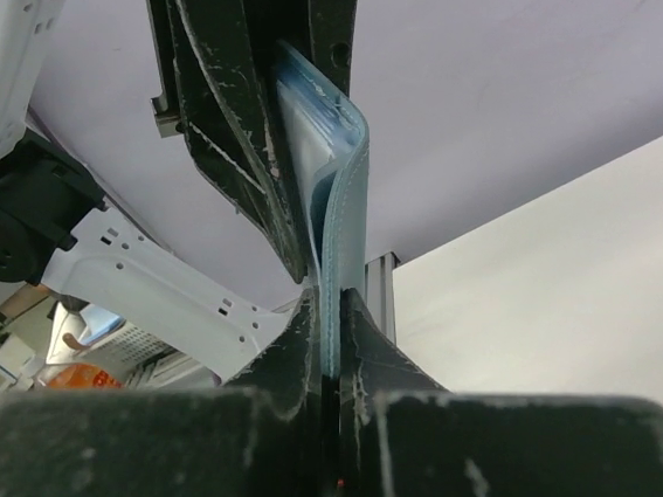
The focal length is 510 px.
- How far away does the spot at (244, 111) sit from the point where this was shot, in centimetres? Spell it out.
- Sixteen centimetres
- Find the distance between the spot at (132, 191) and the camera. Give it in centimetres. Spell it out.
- Seventy-two centimetres
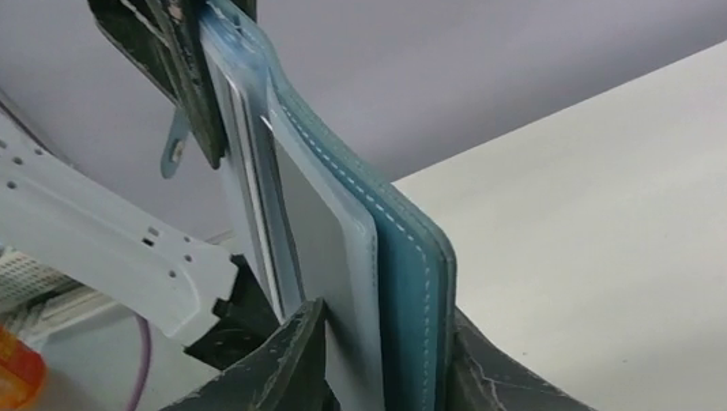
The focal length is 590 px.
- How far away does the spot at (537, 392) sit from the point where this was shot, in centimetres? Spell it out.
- Eight centimetres
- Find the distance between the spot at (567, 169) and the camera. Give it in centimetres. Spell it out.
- Fifty-nine centimetres
